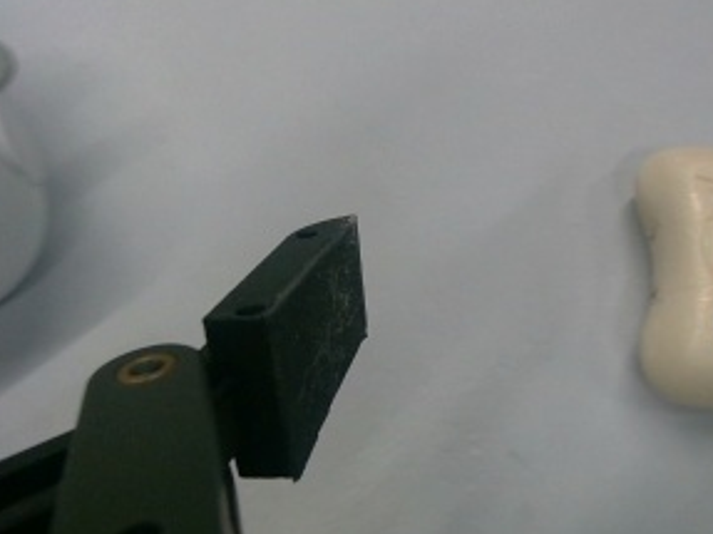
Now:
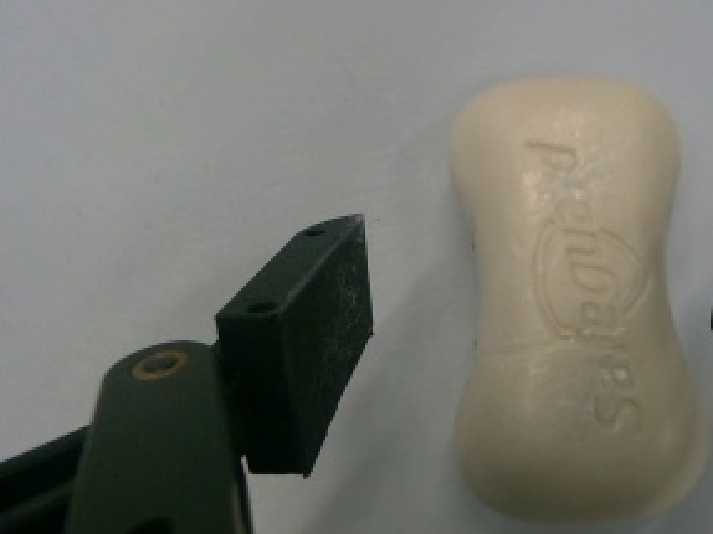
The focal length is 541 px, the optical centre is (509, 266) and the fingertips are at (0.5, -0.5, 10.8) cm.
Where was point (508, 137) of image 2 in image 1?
[682, 172]
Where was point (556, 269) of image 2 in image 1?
out of view
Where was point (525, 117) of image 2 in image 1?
[692, 162]
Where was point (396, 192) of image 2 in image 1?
[588, 210]
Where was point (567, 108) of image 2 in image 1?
out of view
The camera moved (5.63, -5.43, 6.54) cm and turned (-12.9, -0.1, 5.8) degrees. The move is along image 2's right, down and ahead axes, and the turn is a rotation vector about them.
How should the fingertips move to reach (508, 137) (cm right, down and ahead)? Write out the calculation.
In image 1: (682, 172)
Lens distortion: small
With the camera's turn undone = (682, 172) rotated by (12.9, 0.1, -5.8) degrees = (678, 20)
Shift in x = 678 - 508 = 170 px
Pixels from centre = 678 - 509 = 169 px
Depth = (focal length × move right - pixels from centre × move ahead) / shift = (541 × 5.63 - 169 × 6.54) / 170 = (3045.83 - 1105.26) / 170 = 1940.57 / 170 = 11.4 cm
Right of the camera = (x - centre x) × depth / focal length = (508 - 509) × 11.4 / 541 = 0.0 cm
Down from the camera = (y - centre y) × depth / focal length = (137 - 266) × 11.4 / 541 = -2.7 cm
From the fingertips = (right, down, depth) - fingertips = (0.0, -2.7, 11.4) - (0.5, -0.5, 10.8) = (-0.5, -2.2, 0.6) cm
Between the fingers? no
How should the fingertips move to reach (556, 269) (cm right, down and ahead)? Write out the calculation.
In image 1: out of view, so can't triangulate
Estimated depth ≈ 10.7 cm
Right of the camera = (x - centre x) × depth / focal length = (556 - 509) × 10.7 / 541 = 0.9 cm
Down from the camera = (y - centre y) × depth / focal length = (269 - 266) × 10.7 / 541 = 0.1 cm
From the fingertips = (right, down, depth) - fingertips = (0.9, 0.1, 10.7) - (0.5, -0.5, 10.8) = (0.4, 0.6, -0.1) cm
Between the fingers? yes
